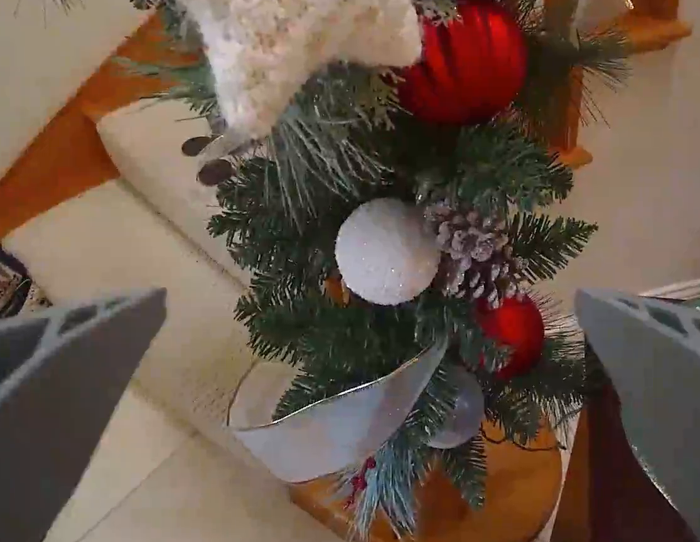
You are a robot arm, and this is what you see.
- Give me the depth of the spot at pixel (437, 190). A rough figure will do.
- 35 centimeters or so.
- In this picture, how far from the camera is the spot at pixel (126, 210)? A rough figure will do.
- That's 165 centimeters.
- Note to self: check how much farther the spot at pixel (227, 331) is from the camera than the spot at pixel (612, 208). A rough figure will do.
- The spot at pixel (227, 331) is farther by 25 centimeters.
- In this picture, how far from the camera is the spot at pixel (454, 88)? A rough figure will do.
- Estimated at 29 centimeters.
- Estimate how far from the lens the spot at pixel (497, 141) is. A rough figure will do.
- Somewhere near 30 centimeters.
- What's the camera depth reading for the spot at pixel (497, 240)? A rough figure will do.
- About 35 centimeters.
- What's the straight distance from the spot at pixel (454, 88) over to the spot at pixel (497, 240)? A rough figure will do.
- Somewhere around 10 centimeters.
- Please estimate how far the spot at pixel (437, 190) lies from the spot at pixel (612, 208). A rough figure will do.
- Looks like 91 centimeters.
